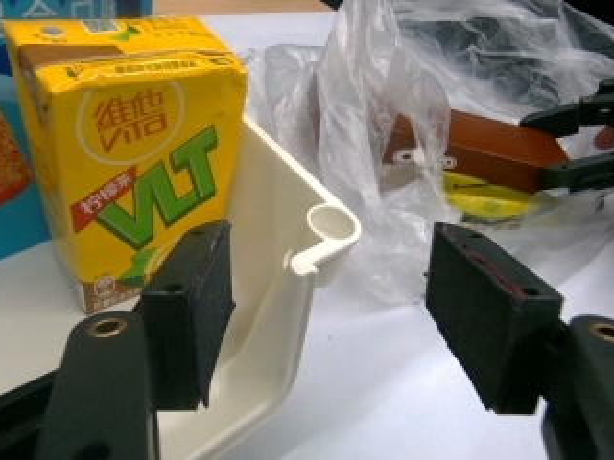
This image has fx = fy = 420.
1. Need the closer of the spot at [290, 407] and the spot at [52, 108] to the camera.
I'd say the spot at [52, 108].
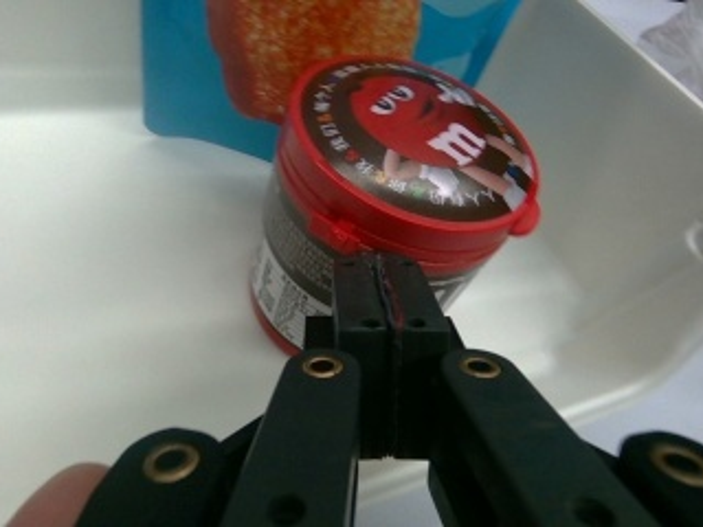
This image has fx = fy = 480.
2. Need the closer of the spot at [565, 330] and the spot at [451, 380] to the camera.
I'd say the spot at [451, 380].
